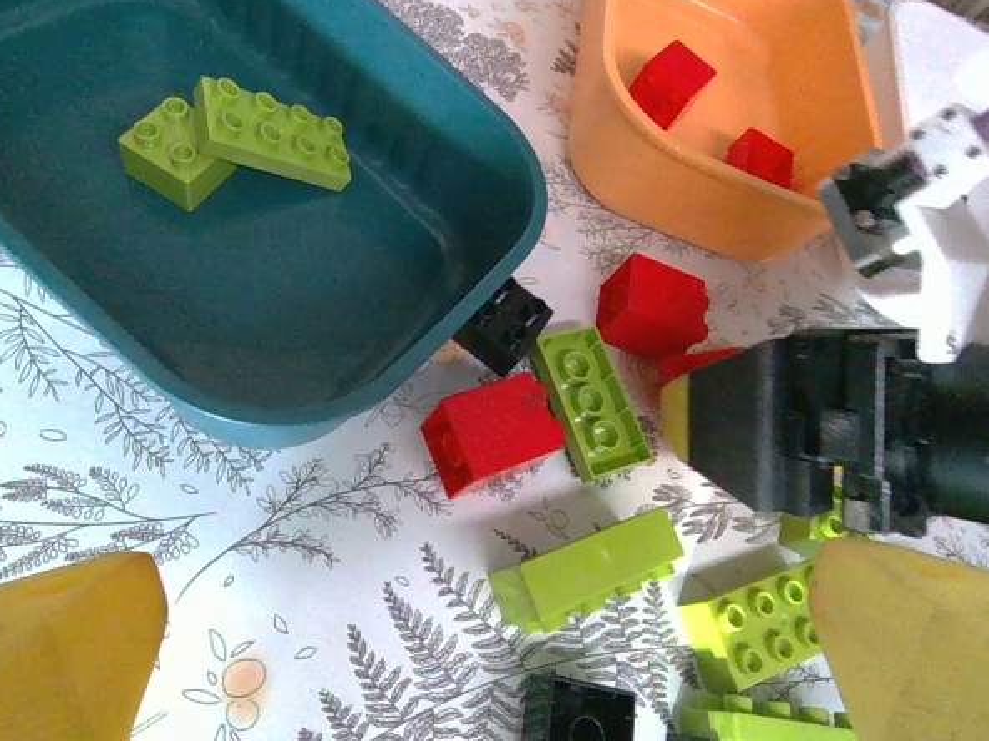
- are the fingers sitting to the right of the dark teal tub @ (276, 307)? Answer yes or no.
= Yes
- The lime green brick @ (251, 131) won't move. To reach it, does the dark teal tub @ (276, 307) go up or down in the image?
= up
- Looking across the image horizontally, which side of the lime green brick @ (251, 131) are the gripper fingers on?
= right
